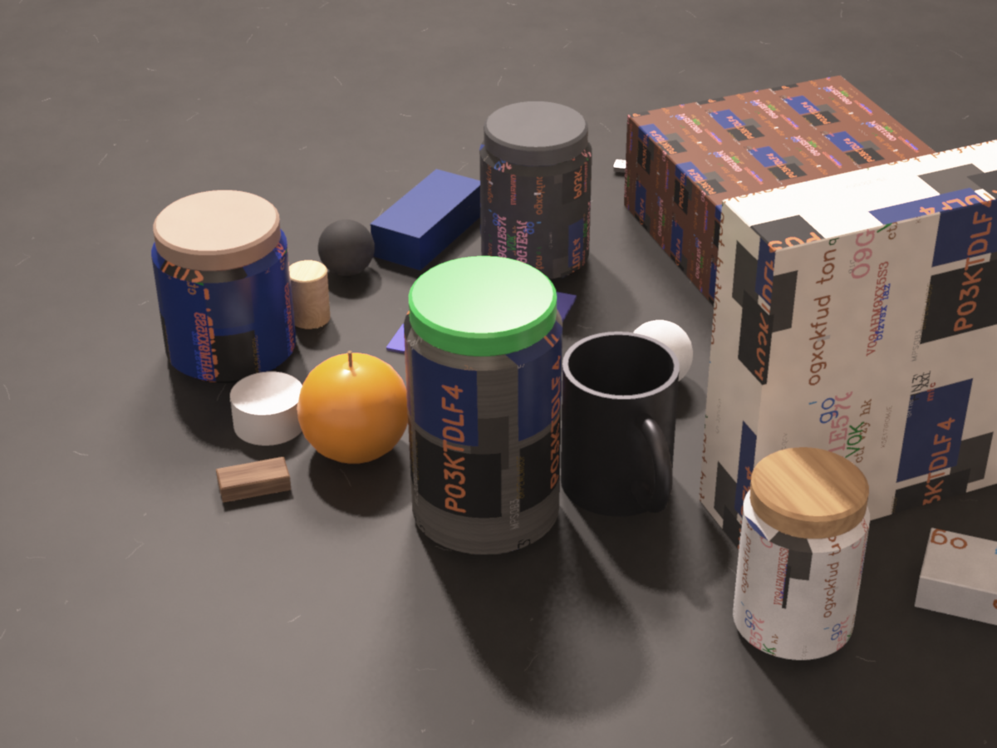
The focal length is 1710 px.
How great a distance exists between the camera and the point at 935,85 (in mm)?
1450

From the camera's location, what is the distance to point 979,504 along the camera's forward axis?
1.001 m

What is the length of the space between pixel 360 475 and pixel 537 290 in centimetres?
18.8

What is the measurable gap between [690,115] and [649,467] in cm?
36.1

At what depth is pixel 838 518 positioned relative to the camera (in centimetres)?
84.1

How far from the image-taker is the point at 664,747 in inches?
33.51

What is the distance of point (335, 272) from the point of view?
47.13 inches

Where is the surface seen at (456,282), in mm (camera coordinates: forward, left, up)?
(918, 23, 49)

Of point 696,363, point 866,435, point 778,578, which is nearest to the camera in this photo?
point 778,578

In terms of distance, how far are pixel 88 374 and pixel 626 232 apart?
1.318ft

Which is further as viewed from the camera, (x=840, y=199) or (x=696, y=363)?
(x=696, y=363)

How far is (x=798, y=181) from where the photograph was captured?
1161mm

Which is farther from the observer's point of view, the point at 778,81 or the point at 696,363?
the point at 778,81

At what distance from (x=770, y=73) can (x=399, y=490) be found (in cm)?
63.2

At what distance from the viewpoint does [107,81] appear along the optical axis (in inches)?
57.80

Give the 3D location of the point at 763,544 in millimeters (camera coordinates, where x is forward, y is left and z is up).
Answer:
(860, -133, -86)

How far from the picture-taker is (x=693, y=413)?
1.076m

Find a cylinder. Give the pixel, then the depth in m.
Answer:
[266, 408], 1.044 m
